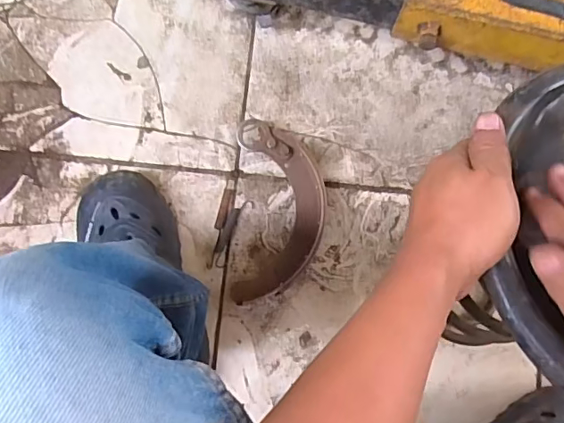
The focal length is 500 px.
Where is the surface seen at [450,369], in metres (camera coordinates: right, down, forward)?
(0.208, 0.195, 0.622)

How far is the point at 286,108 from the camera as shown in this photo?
0.68m

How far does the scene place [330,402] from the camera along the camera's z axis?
0.23 m

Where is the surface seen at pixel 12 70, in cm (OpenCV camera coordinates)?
(-36.2, -18.9, 67.7)

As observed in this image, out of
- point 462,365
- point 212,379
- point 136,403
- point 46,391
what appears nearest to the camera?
point 46,391

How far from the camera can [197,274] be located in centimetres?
63.2

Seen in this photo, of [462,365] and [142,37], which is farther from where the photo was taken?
[142,37]

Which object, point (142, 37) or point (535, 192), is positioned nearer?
point (535, 192)

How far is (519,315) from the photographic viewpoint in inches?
12.17

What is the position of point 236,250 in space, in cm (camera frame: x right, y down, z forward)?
(-5.8, 5.0, 64.5)

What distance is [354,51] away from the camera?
0.69 m

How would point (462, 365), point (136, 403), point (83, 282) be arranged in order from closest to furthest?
point (136, 403)
point (83, 282)
point (462, 365)

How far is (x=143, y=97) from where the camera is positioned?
2.216 ft

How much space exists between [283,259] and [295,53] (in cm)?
28.3

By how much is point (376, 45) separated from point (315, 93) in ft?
0.36

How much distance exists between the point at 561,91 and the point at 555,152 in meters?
0.05

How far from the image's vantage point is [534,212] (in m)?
0.34

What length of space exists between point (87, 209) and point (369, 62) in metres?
0.41

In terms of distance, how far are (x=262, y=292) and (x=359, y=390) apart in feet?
1.28

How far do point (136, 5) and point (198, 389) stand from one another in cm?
60.6

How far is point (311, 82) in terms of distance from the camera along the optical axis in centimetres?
68.3

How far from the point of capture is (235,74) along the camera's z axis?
0.68 meters

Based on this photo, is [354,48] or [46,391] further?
[354,48]
